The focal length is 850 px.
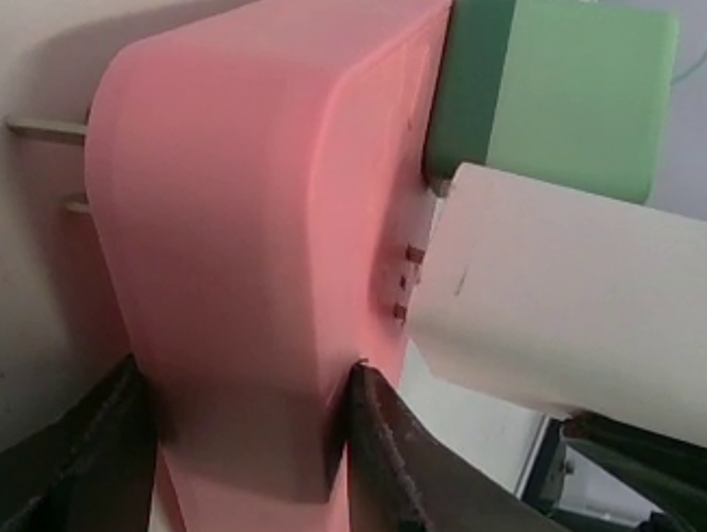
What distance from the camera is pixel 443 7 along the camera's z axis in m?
0.17

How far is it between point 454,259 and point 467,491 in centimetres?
6.1

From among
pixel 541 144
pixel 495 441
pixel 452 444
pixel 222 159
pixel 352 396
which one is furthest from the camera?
pixel 495 441

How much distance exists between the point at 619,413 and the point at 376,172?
0.06m

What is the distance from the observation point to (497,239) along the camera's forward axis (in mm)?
145

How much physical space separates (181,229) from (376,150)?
3.7 centimetres

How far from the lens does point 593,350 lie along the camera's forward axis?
0.14 metres

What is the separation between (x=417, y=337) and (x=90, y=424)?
64mm

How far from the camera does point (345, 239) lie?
0.12 m

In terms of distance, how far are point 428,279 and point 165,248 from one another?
0.05m

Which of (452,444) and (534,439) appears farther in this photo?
(534,439)

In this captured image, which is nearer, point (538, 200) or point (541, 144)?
point (538, 200)

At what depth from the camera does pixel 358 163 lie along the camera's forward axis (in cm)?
11.9

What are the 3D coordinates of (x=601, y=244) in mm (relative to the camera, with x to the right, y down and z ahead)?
(40, -3, 141)

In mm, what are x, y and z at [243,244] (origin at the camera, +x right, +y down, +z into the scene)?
(-13, -3, 103)

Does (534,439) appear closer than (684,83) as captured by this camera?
Yes

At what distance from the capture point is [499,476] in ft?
1.59

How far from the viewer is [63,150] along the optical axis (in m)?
0.13

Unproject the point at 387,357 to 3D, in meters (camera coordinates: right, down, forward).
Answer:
(0.006, 0.018, 0.166)

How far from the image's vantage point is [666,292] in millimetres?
137

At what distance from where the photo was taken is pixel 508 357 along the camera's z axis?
14.3cm

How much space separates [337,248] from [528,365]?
0.148 feet

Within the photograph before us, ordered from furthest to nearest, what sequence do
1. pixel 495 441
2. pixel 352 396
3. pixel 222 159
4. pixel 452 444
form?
pixel 495 441 > pixel 452 444 > pixel 352 396 > pixel 222 159
